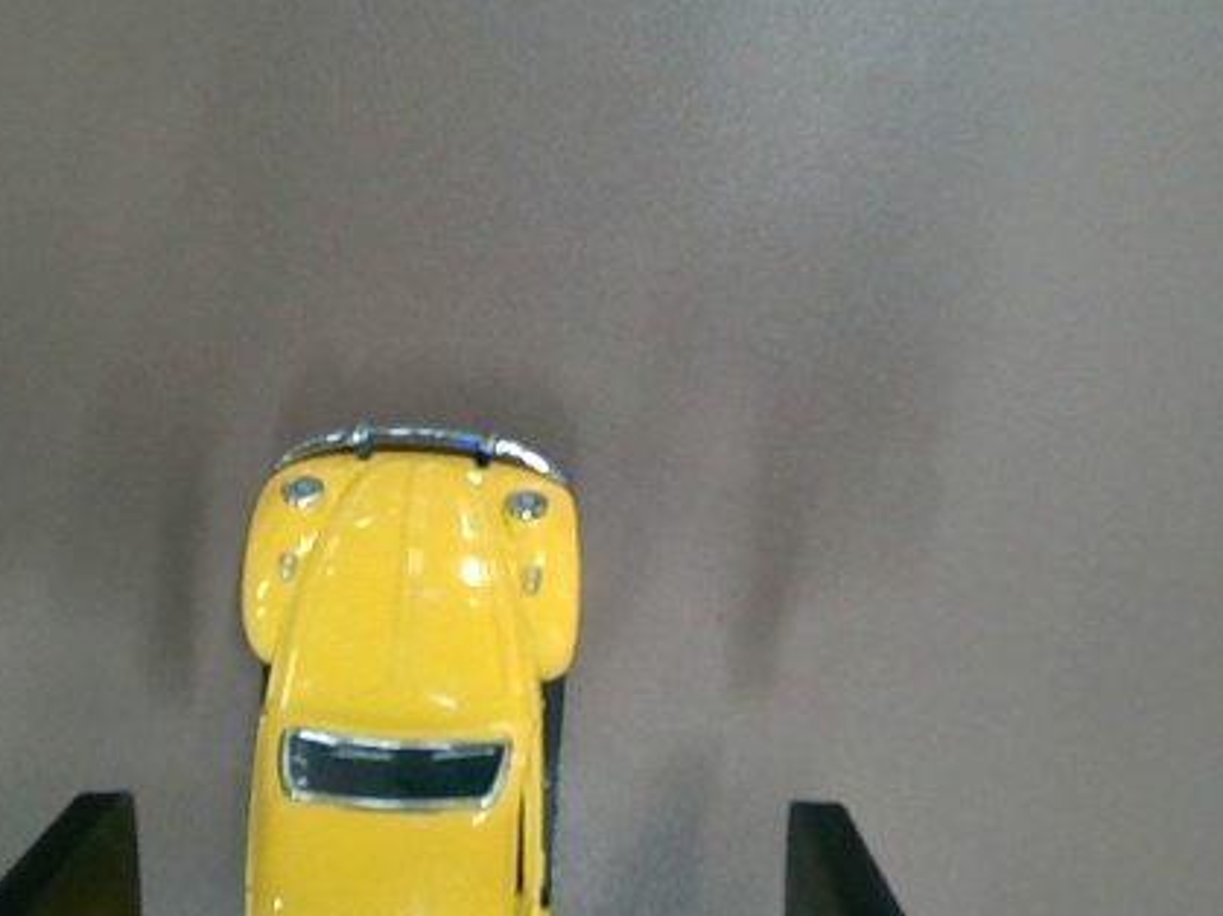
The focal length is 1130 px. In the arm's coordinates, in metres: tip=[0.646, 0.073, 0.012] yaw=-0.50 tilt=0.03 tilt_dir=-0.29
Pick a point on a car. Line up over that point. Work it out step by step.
Car: pixel (401, 789)
Going straight down, the gripper lands at: (473, 826)
Gap right in the picture ≈ -0.008 m
Gap up in the picture ≈ 0.016 m
Picture right, in the arm's axes = (cos(yaw), sin(yaw)) = (cos(-0.50), sin(-0.50)) = (0.878, -0.479)
Picture up, in the arm's axes = (-sin(yaw), cos(yaw)) = (0.479, 0.878)
Move = gap right * picture right + gap up * picture up = -0.008 * (0.878, -0.479) + 0.016 * (0.479, 0.878) = (0.001, 0.018) m
New position = tip + move = (0.646, 0.073) + (0.001, 0.018) = (0.647, 0.091) m
Length of the move = sqrt(0.001^2 + 0.018^2) = 0.018 m
Lined up before the move (within 0.02 m)? 0.018 < 0.02, so yes
